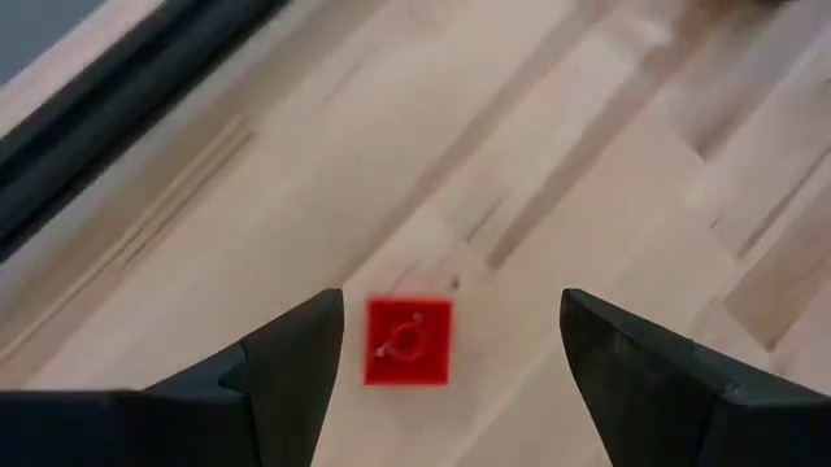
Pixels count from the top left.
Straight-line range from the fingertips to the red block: 0.07 meters.
